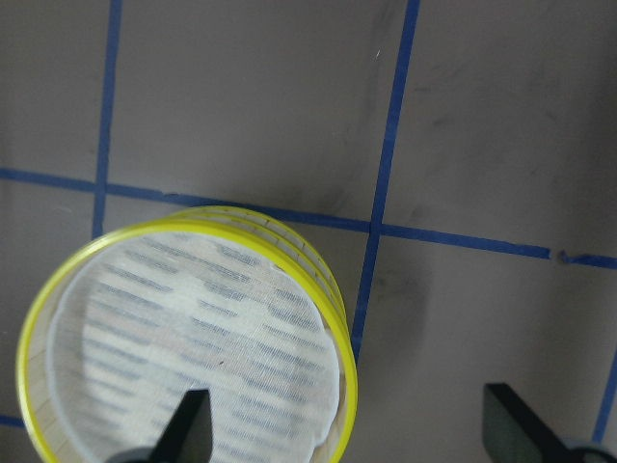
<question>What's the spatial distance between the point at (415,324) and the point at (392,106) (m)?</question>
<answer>0.193 m.</answer>
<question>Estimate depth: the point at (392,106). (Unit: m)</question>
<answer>0.374 m.</answer>
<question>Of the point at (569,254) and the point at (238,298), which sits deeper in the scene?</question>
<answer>The point at (569,254).</answer>
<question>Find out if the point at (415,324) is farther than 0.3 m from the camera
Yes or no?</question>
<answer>Yes.</answer>
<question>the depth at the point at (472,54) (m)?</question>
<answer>0.366 m.</answer>
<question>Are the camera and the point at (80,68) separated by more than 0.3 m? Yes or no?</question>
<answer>Yes.</answer>
